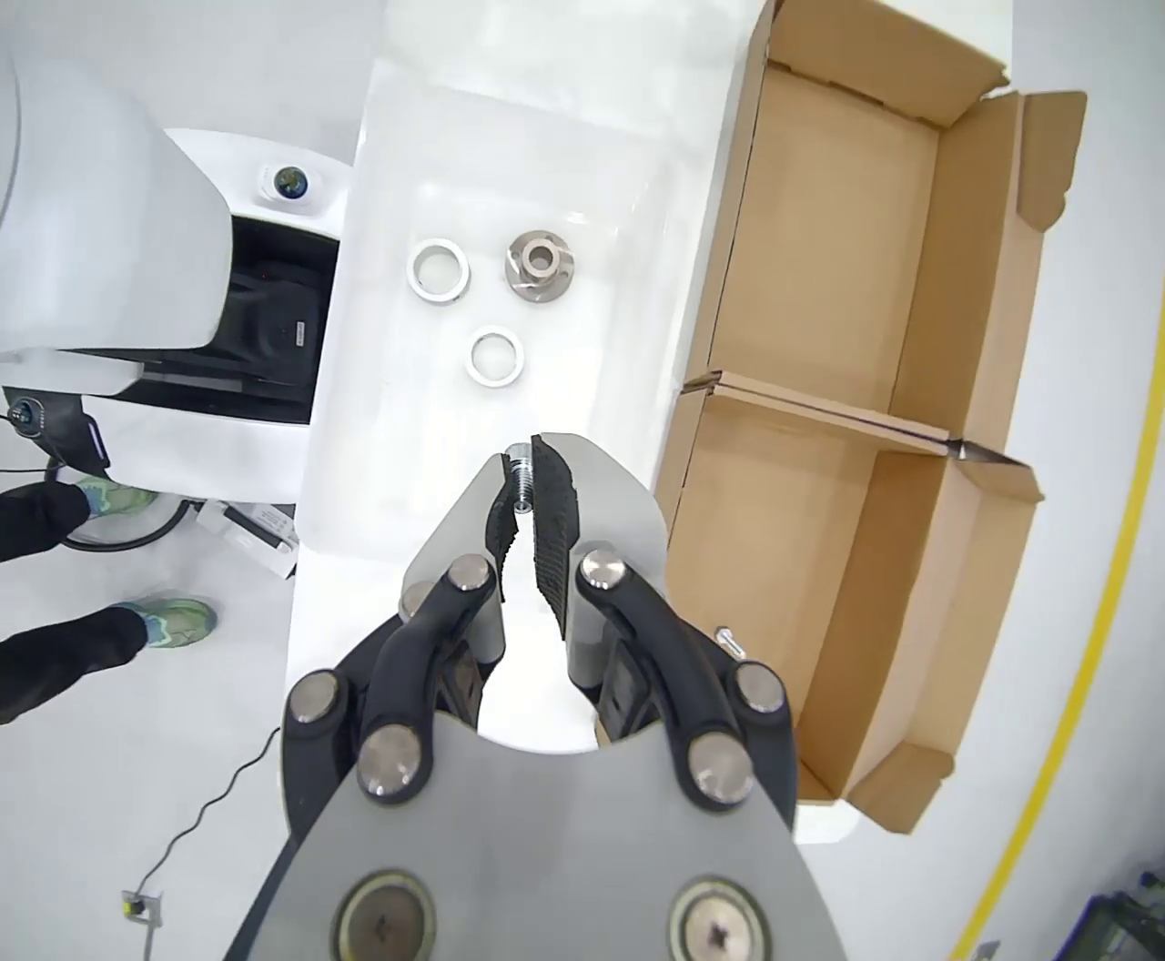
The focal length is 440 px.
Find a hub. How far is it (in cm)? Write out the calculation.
Pixel: (541, 267)
Edge pixels: (539, 230), (539, 303)
Size in the image = 303 - 230 = 73 px
Physical size ≈ 5.5 cm
Distance = focal length × physical size / size in the image = 440 × 5.5 / 73 = 33.2 cm
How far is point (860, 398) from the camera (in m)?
0.39
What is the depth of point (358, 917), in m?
0.04
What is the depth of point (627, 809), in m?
0.05
